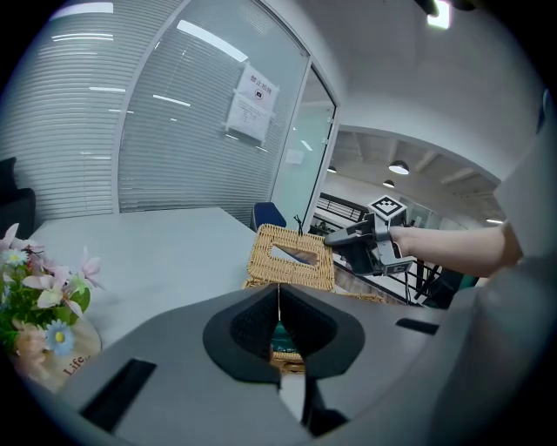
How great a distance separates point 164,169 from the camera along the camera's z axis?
20.34 inches

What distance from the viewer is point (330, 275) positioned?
0.827ft

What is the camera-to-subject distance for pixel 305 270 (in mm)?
255

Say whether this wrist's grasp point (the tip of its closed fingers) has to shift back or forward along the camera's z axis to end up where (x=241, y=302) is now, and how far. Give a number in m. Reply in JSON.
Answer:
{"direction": "back", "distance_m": 0.039}

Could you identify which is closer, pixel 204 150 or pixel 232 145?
pixel 204 150

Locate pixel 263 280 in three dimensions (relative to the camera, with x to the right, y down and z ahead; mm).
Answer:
(-24, 111, 230)

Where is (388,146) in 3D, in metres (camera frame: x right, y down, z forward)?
(3.100, -2.050, 2.683)

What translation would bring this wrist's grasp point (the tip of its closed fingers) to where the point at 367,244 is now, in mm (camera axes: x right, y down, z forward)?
(186, -4, 135)

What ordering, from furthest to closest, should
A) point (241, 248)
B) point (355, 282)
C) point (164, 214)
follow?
point (355, 282), point (164, 214), point (241, 248)

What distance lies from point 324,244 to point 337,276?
1.750 metres

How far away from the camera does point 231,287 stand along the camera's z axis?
294 mm

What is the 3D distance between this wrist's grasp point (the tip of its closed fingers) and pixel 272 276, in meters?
0.140

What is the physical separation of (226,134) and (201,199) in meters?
0.427

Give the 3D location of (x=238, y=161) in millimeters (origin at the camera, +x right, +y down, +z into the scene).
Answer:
(-256, -400, 823)

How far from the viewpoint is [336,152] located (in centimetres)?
378.2

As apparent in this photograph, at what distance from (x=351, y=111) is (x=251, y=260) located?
2578 mm

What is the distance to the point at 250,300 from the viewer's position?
7.5cm

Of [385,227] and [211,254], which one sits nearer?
[385,227]

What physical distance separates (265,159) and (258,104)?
16.33 inches

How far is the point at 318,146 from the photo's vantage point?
1.782 meters

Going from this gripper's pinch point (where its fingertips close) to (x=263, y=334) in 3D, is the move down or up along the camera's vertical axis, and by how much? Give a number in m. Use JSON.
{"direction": "down", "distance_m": 0.030}

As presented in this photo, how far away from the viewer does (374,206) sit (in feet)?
0.829

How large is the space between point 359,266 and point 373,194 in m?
4.267

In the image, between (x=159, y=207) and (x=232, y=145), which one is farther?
(x=232, y=145)

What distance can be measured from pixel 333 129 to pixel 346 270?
2202 mm

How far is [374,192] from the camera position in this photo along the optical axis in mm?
3372

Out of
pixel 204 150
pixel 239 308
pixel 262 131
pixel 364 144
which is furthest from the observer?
pixel 364 144
